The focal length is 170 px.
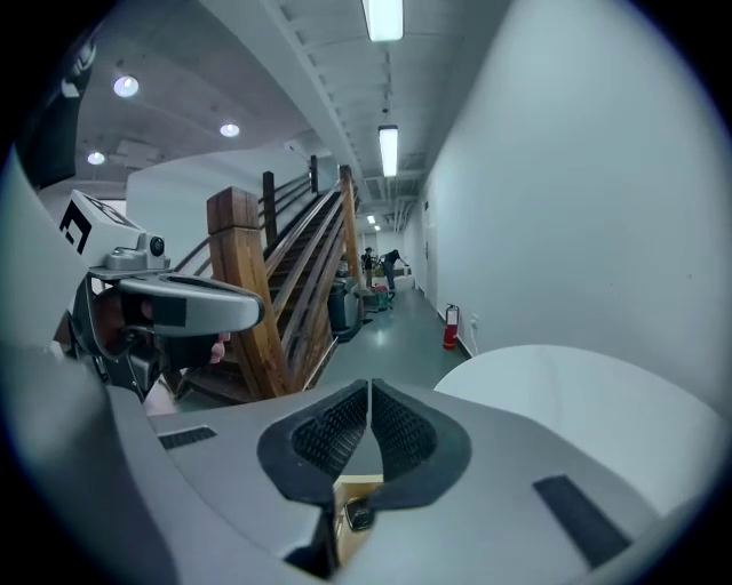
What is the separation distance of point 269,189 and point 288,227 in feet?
2.68

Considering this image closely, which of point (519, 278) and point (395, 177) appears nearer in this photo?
point (519, 278)

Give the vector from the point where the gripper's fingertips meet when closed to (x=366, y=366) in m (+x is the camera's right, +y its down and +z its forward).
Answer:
(-0.039, 0.634, 1.504)

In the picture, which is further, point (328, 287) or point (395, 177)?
point (395, 177)

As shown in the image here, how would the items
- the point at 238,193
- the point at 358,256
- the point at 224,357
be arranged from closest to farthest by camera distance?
the point at 238,193, the point at 224,357, the point at 358,256

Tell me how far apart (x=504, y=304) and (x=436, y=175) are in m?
2.05

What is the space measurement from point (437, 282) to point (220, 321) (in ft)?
8.93

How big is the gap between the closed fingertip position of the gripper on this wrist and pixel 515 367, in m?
0.38

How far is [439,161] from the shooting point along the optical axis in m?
1.78

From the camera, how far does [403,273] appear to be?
5.23 meters

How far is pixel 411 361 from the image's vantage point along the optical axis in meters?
1.61

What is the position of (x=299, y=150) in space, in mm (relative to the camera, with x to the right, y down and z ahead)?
(-1845, -3718, 3467)

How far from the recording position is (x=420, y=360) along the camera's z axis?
5.284 feet

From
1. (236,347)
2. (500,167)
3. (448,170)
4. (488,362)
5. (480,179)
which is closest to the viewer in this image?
(488,362)

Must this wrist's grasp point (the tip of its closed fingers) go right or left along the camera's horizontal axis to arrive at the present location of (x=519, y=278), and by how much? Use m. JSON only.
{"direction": "right", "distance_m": 0.787}

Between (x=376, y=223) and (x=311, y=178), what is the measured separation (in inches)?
87.10

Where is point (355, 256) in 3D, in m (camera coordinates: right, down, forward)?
(-0.247, -0.595, 2.595)

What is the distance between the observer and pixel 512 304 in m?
0.81

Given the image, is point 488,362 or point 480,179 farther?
point 480,179

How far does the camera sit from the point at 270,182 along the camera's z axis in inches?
99.78

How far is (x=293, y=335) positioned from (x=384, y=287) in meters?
2.31

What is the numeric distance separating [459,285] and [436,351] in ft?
2.41

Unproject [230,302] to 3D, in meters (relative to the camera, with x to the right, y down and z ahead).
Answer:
(-0.097, 0.005, 0.100)

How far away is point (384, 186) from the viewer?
328.5 cm

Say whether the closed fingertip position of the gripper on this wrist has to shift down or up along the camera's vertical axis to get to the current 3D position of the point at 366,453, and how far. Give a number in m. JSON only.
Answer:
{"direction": "down", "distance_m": 0.858}

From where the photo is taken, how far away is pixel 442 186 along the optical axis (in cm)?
187.9

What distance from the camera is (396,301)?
371.1 centimetres
